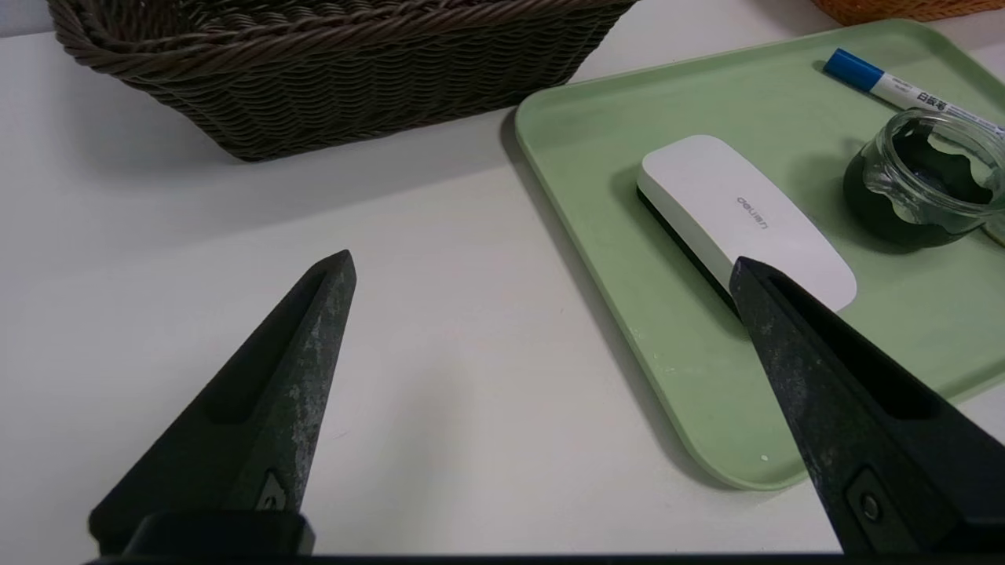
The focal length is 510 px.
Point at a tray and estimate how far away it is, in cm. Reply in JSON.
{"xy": [751, 96], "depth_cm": 36.9}
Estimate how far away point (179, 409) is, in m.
0.232
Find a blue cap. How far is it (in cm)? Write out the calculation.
Pixel: (846, 67)
Endpoints: (829, 58), (876, 83)
Span in pixels = sqrt((876 - 829)^2 + (83 - 58)^2) = 53 px
Real span: about 3.7 cm
Distance = focal length * real span / span in pixels = 510 * 3.7 / 53 = 35.6 cm
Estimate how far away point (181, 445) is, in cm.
7.0
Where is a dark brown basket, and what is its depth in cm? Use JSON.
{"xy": [298, 75], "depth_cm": 24.5}
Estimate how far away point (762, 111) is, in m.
0.362
